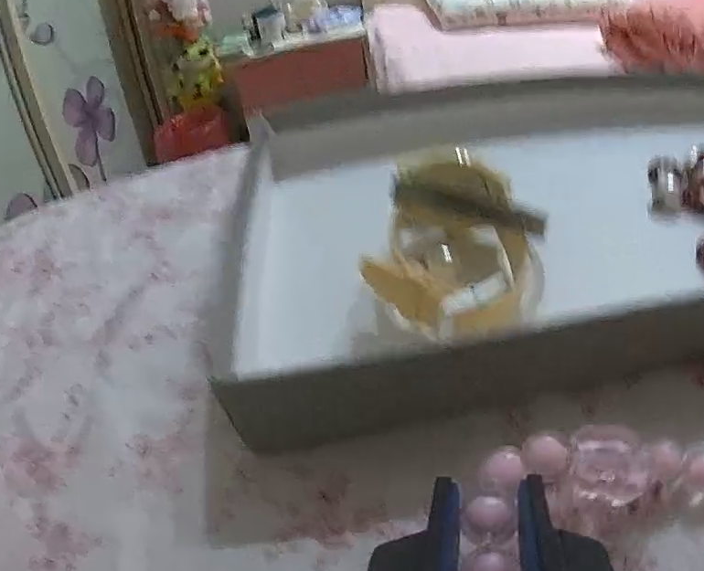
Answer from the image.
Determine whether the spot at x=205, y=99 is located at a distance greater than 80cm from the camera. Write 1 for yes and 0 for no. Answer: 1
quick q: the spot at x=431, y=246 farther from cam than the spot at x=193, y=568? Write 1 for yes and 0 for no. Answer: 1
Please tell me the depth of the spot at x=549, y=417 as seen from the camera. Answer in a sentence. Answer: The camera sees the spot at x=549, y=417 at a depth of 15.9cm.
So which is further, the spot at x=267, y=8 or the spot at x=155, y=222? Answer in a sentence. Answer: Of the pair the spot at x=267, y=8 and the spot at x=155, y=222, the one farther out is the spot at x=267, y=8.
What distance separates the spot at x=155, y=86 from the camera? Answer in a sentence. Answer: The picture puts the spot at x=155, y=86 at a depth of 198.7cm.
